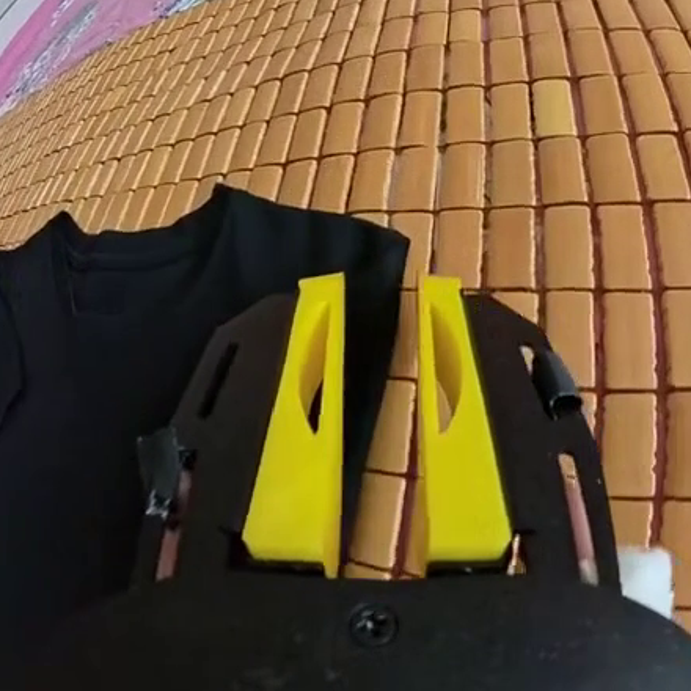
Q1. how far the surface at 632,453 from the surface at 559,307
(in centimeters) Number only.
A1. 6.7

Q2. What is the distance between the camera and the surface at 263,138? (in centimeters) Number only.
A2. 27.8

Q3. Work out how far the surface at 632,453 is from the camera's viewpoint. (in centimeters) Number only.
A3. 14.5

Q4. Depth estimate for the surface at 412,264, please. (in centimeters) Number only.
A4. 20.6

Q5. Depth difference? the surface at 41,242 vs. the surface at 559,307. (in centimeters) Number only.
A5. 17.1

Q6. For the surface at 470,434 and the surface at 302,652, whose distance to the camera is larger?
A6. surface at 470,434

